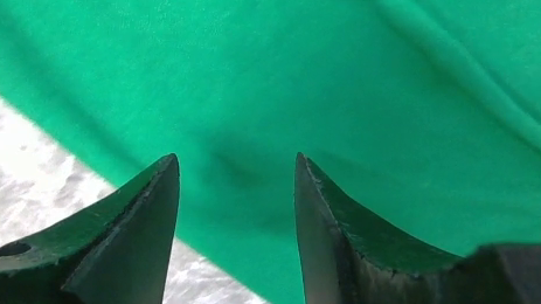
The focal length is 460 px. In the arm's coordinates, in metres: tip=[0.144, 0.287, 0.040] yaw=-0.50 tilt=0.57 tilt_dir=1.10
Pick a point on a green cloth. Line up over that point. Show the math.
Green cloth: at (386, 6)
Where the gripper would land: (240, 136)
Error right in the picture: about 0.053 m
Error up in the picture: about 0.049 m
Picture right, in the arm's axes = (cos(yaw), sin(yaw)) = (cos(-0.50), sin(-0.50)) = (0.878, -0.479)
Picture up, in the arm's axes = (-sin(yaw), cos(yaw)) = (0.479, 0.878)
Move = error right * picture right + error up * picture up = 0.053 * (0.878, -0.479) + 0.049 * (0.479, 0.878) = (0.070, 0.018) m
New position = tip + move = (0.144, 0.287) + (0.070, 0.018) = (0.214, 0.305) m
Distance to move = sqrt(0.070^2 + 0.018^2) = 0.072 m
Lined up to begin with (within 0.02 m)? 0.072 >= 0.02, so no
